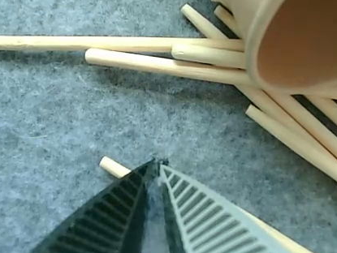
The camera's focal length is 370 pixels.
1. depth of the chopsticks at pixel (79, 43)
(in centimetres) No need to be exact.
I'd say 14 cm.
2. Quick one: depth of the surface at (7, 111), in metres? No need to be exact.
0.15 m, roughly.
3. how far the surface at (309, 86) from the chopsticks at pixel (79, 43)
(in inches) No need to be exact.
Somewhere around 3 in.
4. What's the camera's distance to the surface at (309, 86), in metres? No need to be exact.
0.11 m from the camera.
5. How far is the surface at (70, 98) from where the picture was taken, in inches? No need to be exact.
Close to 6 in.
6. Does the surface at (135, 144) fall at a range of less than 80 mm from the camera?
No
